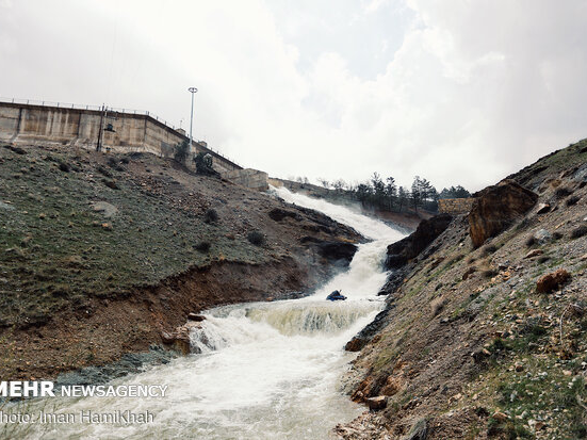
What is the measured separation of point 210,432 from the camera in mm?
9232

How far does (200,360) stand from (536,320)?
13665 mm

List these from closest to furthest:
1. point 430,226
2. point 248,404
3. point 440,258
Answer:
point 248,404 → point 440,258 → point 430,226

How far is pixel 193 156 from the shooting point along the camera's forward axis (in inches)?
2168

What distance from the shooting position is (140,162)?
4322 centimetres

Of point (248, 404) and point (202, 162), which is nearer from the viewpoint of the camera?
point (248, 404)

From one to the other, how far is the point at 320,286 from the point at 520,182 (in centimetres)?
1820

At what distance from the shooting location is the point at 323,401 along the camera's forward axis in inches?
418

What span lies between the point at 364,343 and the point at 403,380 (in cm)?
713

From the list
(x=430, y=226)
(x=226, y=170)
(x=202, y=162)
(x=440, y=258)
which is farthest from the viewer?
(x=226, y=170)

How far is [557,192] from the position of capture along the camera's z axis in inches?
583

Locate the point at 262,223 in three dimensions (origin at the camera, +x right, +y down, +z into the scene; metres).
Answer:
(-3.41, 0.36, 40.02)

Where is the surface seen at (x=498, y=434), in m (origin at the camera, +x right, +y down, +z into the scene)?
(3.06, 3.20, 5.35)

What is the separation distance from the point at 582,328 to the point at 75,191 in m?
31.7

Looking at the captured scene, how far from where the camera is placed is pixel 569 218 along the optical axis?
11691 millimetres

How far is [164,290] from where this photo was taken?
20883mm

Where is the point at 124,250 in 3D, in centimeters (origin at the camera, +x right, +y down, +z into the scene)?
(-1039, 190, 2231)

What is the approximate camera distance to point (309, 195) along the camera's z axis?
249ft

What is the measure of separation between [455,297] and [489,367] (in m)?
4.69

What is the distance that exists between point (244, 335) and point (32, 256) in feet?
36.9

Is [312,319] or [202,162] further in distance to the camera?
[202,162]

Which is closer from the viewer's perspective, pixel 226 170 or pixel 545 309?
pixel 545 309

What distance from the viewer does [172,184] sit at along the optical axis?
39809 mm
